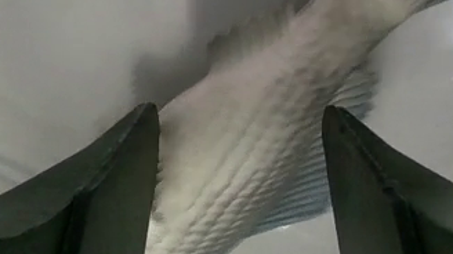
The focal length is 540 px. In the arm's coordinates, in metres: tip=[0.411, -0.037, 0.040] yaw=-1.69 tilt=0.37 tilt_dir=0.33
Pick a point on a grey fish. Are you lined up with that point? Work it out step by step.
Grey fish: pixel (242, 133)
Where the gripper would land: (245, 119)
Offset right in the picture ≈ 0.001 m
Offset up in the picture ≈ 0.001 m
Picture right, in the arm's axes = (cos(yaw), sin(yaw)) = (cos(-1.69), sin(-1.69)) = (-0.119, -0.993)
Picture up, in the arm's axes = (-sin(yaw), cos(yaw)) = (0.993, -0.119)
Move = offset right × picture right + offset up × picture up = 0.001 × (-0.119, -0.993) + 0.001 × (0.993, -0.119) = (0.001, -0.001) m
Target = tip + move = (0.411, -0.037) + (0.001, -0.001) = (0.412, -0.038) m
Distance to move = √(0.001² + (-0.001)²) = 0.001 m
Lined up (within 0.02 m)? 0.001 < 0.02, so yes
